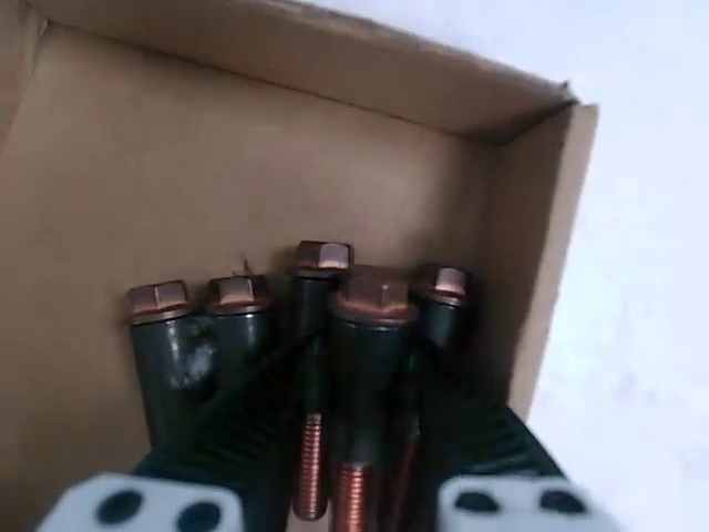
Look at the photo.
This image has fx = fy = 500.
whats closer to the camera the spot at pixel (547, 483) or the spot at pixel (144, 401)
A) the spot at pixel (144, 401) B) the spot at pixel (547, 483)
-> B
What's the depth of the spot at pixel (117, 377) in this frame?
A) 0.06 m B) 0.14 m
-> B
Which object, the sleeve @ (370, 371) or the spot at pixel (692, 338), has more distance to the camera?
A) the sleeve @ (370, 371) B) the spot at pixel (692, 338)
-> B
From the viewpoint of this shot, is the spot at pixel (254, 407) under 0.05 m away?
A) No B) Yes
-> A
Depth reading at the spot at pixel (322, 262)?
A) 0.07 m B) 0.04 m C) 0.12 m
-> C
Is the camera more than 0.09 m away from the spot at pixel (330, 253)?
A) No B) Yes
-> B
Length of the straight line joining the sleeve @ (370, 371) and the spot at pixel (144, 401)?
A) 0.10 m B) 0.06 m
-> B
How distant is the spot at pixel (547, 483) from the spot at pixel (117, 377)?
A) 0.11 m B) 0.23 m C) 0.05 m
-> A
